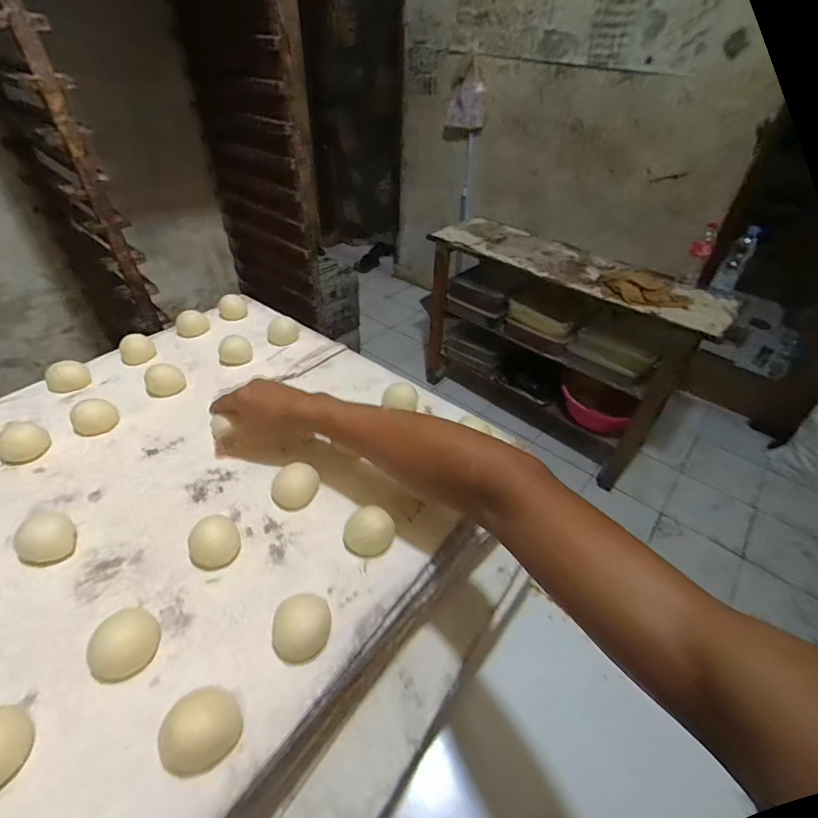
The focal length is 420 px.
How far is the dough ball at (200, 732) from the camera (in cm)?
29.2
